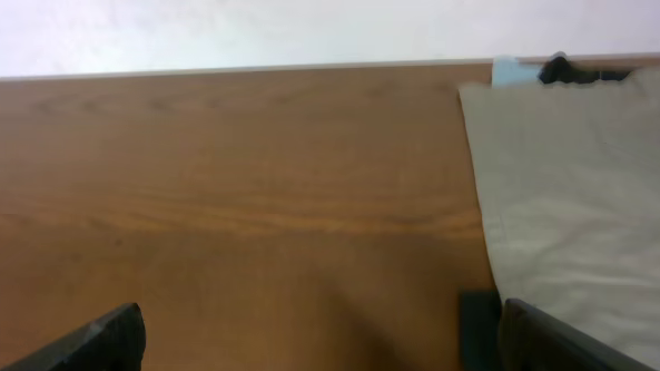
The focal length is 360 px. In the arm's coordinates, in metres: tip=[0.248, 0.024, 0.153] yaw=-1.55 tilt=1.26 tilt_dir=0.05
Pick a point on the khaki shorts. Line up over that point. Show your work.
Khaki shorts: at (583, 201)
Where the gripper would land: below the image
Offset right in the image ≈ 0.222 m
Offset up in the image ≈ 0.190 m
Image right, in the arm's axes = (cos(yaw), sin(yaw)) = (cos(-1.55), sin(-1.55)) = (0.021, -1.000)
Image up, in the arm's axes = (-sin(yaw), cos(yaw)) = (1.000, 0.021)
Move = offset right × image right + offset up × image up = 0.222 × (0.021, -1.000) + 0.190 × (1.000, 0.021) = (0.195, -0.218) m
New position = tip + move = (0.248, 0.024) + (0.195, -0.218) = (0.443, -0.194) m
Length of the move = √(0.195² + (-0.218)²) = 0.292 m
Lined up before the move (within 0.02 m)? 0.292 ≥ 0.02, so no
